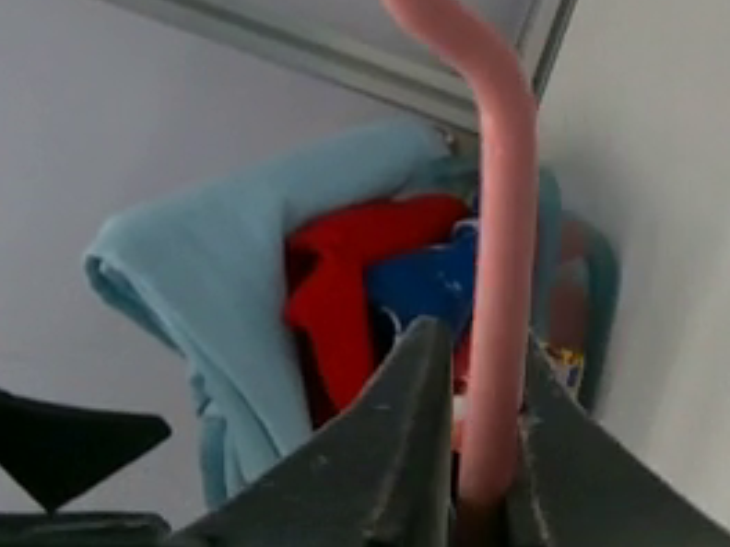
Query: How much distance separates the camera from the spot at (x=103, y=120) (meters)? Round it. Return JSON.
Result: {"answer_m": 0.81}
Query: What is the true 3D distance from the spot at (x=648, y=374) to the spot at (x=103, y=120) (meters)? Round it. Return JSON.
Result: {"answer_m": 0.43}
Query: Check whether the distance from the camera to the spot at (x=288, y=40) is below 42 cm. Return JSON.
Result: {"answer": false}
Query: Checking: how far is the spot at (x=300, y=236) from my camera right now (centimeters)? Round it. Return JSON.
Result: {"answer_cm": 59}
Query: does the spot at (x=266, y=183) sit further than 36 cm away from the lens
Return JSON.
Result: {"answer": true}
